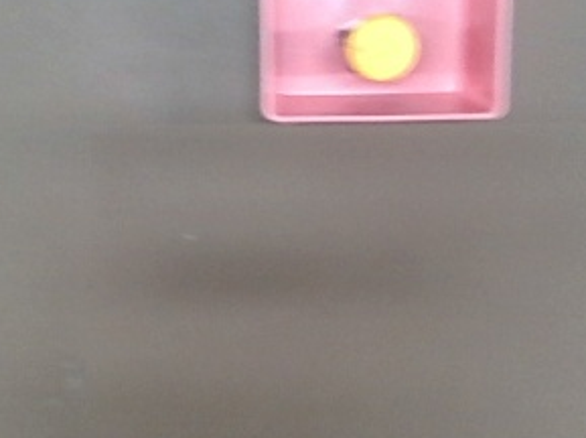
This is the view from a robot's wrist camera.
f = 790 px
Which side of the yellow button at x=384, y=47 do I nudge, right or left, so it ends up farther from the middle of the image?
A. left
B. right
A. left
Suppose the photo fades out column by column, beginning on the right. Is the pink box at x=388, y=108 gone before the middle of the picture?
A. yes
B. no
A. yes
